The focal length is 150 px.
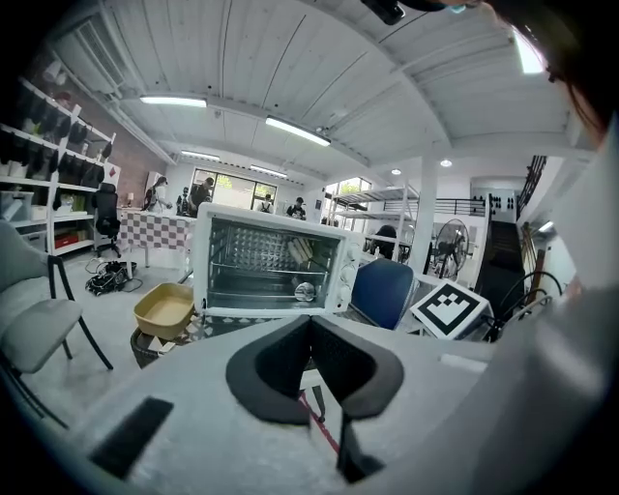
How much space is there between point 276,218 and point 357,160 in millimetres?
3537

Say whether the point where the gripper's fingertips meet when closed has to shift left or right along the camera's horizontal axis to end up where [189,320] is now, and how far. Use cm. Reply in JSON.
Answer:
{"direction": "left", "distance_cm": 29.4}

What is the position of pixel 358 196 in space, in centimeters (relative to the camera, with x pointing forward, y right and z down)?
(316.5, 108.8, -106.4)

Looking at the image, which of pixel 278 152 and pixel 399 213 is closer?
pixel 399 213

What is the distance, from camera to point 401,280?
26.47 inches

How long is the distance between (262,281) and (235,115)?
3437mm

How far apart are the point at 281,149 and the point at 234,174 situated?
194.2cm

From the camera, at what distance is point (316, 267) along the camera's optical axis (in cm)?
48.1

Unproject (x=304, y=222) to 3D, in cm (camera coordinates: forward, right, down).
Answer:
(33.2, -1.5, -4.7)

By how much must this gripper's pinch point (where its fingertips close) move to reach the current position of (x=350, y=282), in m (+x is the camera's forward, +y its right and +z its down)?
(0.307, 0.111, 0.065)

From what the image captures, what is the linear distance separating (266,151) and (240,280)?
4339mm

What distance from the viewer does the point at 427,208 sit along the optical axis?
6.645 feet

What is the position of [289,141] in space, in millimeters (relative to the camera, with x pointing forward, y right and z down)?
(3090, -507, -2455)

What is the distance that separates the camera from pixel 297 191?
521.9cm

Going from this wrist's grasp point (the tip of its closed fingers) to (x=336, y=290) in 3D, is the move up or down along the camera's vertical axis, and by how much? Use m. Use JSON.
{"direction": "down", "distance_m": 0.082}

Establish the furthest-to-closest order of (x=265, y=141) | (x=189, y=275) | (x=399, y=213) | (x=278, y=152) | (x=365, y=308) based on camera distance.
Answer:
(x=278, y=152) → (x=265, y=141) → (x=399, y=213) → (x=365, y=308) → (x=189, y=275)

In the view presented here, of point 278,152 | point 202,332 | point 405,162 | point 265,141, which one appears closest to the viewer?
point 202,332

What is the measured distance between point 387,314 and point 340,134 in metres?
3.182

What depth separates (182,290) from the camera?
30.7cm

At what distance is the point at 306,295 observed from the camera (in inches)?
17.87

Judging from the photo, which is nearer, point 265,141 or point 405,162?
point 405,162

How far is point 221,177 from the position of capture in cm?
414.7

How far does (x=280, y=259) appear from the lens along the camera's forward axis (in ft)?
1.899

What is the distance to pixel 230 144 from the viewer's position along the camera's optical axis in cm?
331.2

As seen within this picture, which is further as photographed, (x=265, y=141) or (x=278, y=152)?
(x=278, y=152)

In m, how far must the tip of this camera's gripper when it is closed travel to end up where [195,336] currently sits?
0.317

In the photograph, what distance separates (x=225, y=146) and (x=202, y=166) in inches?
58.62
